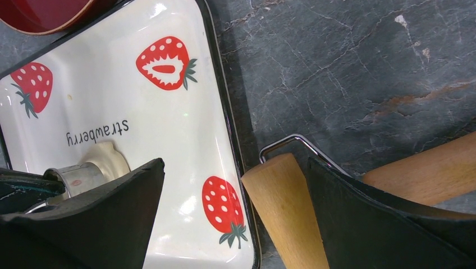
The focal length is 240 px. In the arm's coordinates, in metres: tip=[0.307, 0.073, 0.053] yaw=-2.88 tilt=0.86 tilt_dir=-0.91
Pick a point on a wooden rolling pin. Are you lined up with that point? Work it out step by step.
Wooden rolling pin: pixel (431, 176)
Where the gripper would land if lowered straight down: (260, 150)
Offset right in the image ≈ 0.103 m
Offset up in the image ≈ -0.001 m
Image right, in the arm's axes = (cos(yaw), sin(yaw)) = (cos(-2.88), sin(-2.88)) = (-0.966, -0.259)
Image up, in the arm's axes = (-sin(yaw), cos(yaw)) = (0.259, -0.966)
Move = offset right × image right + offset up × image up = 0.103 × (-0.966, -0.259) + (-0.001) × (0.259, -0.966) = (-0.100, -0.026) m
New position = tip + move = (0.307, 0.073) + (-0.100, -0.026) = (0.207, 0.047) m
Distance to move = √((-0.100)² + (-0.026)²) = 0.103 m
Lined up (within 0.02 m)? 0.103 ≥ 0.02, so no
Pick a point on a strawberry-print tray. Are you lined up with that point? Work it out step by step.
Strawberry-print tray: pixel (123, 85)
Where the gripper would land if lowered straight down: (260, 150)
Offset right in the image ≈ -0.142 m
Offset up in the image ≈ 0.057 m
Image right, in the arm's axes = (cos(yaw), sin(yaw)) = (cos(-2.88), sin(-2.88)) = (-0.966, -0.259)
Image up, in the arm's axes = (-sin(yaw), cos(yaw)) = (0.259, -0.966)
Move = offset right × image right + offset up × image up = -0.142 × (-0.966, -0.259) + 0.057 × (0.259, -0.966) = (0.152, -0.018) m
New position = tip + move = (0.307, 0.073) + (0.152, -0.018) = (0.459, 0.055) m
Distance to move = √(0.152² + (-0.018)²) = 0.153 m
Lined up (within 0.02 m)? 0.153 ≥ 0.02, so no
